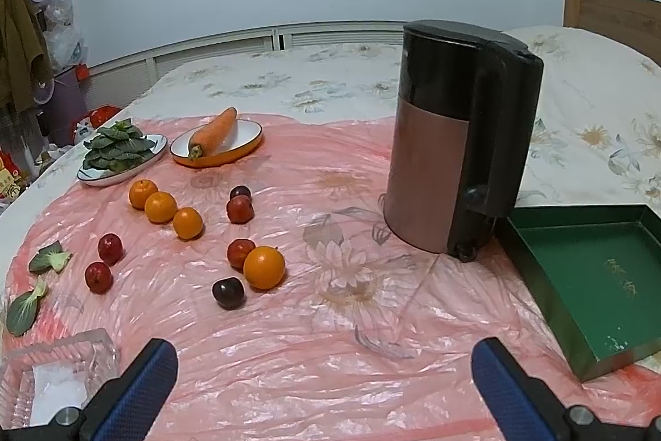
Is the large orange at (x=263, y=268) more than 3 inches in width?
Nope.
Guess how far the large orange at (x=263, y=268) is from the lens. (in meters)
Around 0.319 meters.
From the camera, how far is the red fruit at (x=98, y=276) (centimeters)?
Around 32.5 centimeters.
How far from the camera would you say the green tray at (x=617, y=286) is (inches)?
Around 11.5 inches.
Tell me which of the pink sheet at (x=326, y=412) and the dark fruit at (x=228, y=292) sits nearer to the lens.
The pink sheet.
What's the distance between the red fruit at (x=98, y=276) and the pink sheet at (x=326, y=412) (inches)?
Around 11.1 inches.
